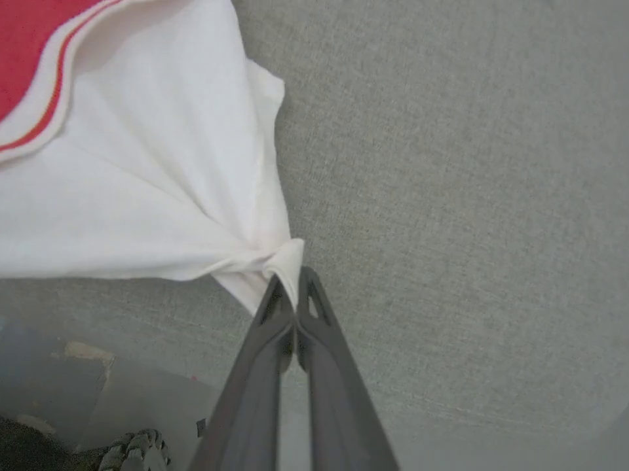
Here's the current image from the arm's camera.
> What distance separates the point at (381, 356) from the camera? Reply in plain English.
The point at (381, 356) sits about 15.8 cm away.
> Say whether the point at (74, 207) sits closer to the lens than the point at (379, 124) does. Yes or no?
yes
> Depth to the point at (213, 159), please. Reply in plain English.
11.9 cm, roughly.
> Give the depth of the point at (113, 214) relative to the camera. Reply in plain English.
The point at (113, 214) sits about 10.8 cm away.
